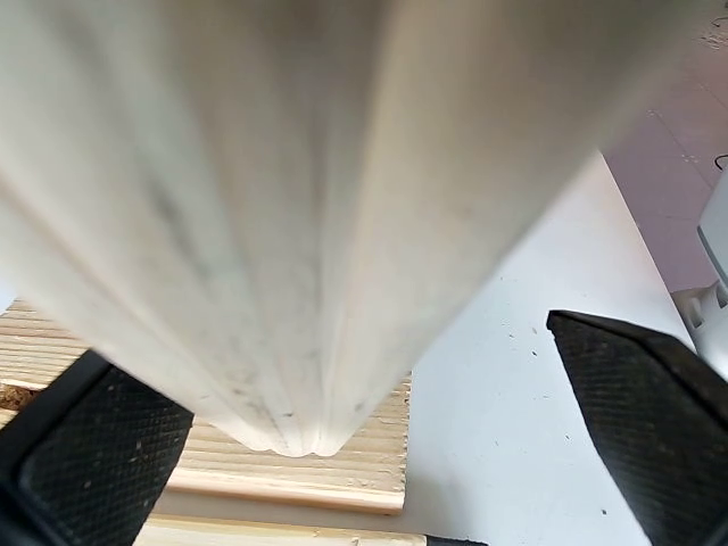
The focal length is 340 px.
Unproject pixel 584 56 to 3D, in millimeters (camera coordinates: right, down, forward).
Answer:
(37, -43, 62)

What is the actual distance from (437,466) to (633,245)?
0.236 metres

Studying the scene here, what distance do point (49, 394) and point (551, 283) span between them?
258 mm

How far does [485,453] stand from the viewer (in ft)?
0.563

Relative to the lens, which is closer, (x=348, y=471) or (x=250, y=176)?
(x=250, y=176)

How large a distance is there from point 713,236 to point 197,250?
0.894ft

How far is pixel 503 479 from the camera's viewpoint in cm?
16.5

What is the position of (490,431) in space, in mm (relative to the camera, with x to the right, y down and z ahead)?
(60, 70, 178)

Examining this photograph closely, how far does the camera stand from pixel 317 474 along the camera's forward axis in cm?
13.8

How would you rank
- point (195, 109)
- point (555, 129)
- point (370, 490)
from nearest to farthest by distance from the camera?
1. point (195, 109)
2. point (555, 129)
3. point (370, 490)

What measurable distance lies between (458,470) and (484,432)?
0.024 metres

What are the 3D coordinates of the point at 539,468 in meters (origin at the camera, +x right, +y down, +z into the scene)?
(0.080, 0.084, 0.168)

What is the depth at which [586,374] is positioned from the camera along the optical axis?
0.261 ft

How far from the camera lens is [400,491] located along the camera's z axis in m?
0.138

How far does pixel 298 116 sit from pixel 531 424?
0.612ft

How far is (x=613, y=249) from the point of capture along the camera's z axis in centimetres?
26.7

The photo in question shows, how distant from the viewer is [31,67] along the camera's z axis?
2.03 inches

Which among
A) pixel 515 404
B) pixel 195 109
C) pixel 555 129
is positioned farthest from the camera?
pixel 515 404

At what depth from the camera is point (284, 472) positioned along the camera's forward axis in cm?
13.7

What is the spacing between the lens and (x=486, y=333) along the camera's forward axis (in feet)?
0.705

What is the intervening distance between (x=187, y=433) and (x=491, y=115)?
0.080 m

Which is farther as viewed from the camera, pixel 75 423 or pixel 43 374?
pixel 43 374

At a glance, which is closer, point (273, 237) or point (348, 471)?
point (273, 237)
